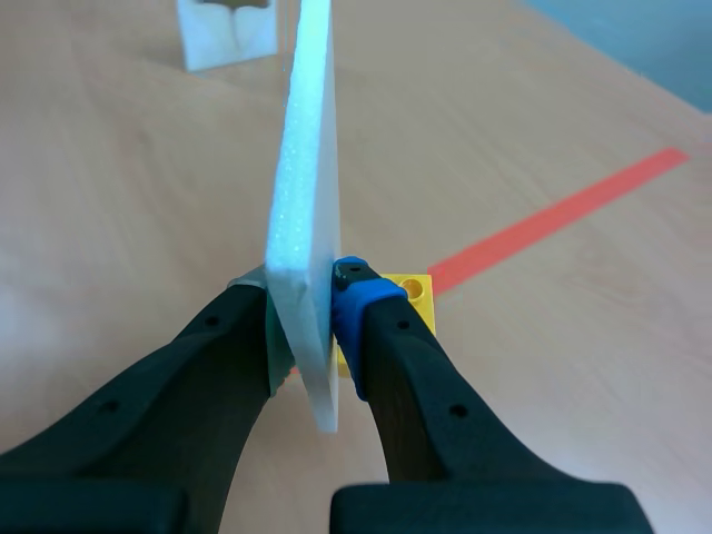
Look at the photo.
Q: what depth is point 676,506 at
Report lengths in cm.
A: 22.0 cm
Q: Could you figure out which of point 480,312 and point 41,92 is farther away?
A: point 41,92
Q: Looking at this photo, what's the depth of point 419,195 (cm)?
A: 34.3 cm
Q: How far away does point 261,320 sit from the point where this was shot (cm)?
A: 10.5 cm
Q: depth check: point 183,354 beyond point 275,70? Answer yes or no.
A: no
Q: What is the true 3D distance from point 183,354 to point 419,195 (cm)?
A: 28.4 cm
